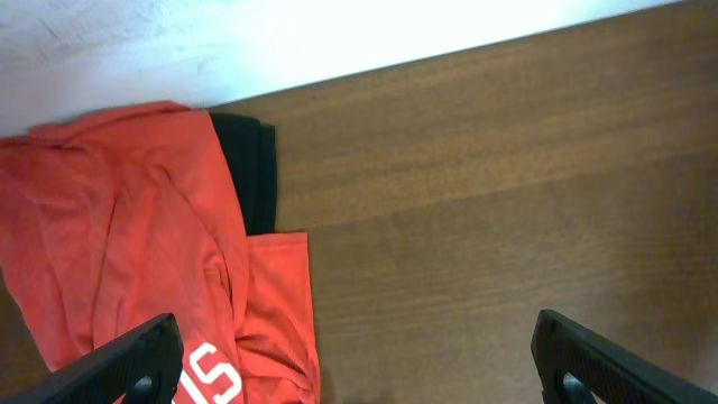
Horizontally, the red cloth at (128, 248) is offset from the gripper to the left.
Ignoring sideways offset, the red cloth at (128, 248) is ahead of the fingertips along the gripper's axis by 0.211 metres.
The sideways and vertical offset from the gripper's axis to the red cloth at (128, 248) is 0.214 metres to the left and 0.113 metres down.
